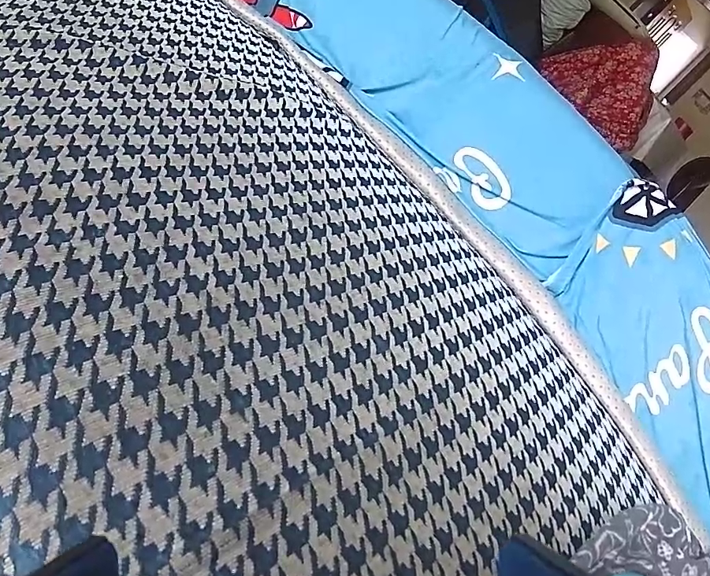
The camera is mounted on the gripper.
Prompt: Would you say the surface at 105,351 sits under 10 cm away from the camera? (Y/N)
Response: N

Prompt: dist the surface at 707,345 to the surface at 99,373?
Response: 54.9 cm

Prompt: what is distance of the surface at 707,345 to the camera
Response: 52.1 cm

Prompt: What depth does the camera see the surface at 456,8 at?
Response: 63.7 cm

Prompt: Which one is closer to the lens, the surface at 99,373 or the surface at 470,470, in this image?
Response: the surface at 99,373

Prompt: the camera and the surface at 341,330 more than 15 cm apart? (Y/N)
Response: Y

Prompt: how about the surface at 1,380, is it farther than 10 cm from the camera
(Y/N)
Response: Y

